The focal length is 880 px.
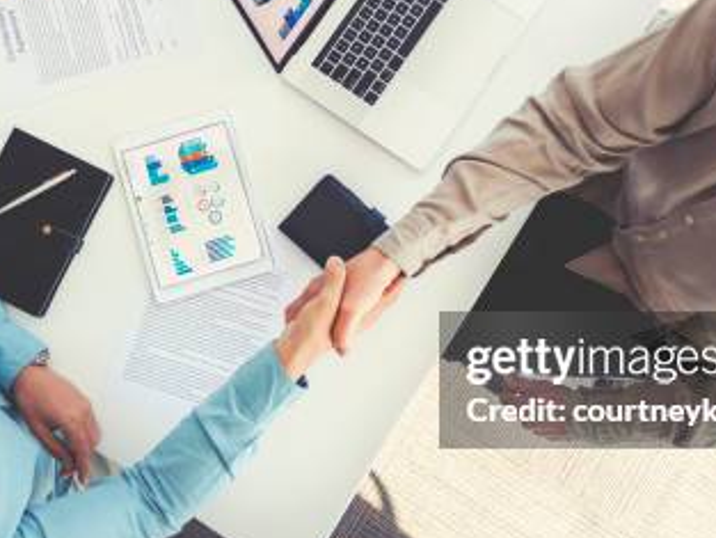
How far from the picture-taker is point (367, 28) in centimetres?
118

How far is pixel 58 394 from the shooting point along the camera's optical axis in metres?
1.11

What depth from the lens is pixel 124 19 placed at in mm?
1214

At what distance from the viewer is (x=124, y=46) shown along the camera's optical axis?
121 centimetres

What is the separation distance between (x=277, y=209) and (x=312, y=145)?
100mm

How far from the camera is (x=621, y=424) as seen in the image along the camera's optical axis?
1298 mm

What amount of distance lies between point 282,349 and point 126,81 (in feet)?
1.53

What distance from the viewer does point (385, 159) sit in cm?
118

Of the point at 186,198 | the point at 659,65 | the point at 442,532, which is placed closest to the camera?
the point at 659,65

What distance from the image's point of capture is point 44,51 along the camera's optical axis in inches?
47.9

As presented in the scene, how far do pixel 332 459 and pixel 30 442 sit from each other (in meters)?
0.39

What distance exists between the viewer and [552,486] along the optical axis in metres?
1.86

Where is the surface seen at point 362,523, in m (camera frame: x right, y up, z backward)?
(0.01, -0.53, -1.85)

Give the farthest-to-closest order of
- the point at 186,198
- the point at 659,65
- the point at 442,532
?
the point at 442,532, the point at 186,198, the point at 659,65

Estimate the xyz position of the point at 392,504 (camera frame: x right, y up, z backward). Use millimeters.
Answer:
(70, -492, -1850)

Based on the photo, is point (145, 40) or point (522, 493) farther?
point (522, 493)

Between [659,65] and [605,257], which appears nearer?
[659,65]

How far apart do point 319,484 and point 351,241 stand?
31 cm

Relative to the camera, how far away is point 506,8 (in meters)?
1.19

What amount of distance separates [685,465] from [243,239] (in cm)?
117

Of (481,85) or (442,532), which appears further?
(442,532)

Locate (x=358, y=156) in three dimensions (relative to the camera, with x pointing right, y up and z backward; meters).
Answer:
(0.00, 0.15, -1.19)

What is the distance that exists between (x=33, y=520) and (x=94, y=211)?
40cm
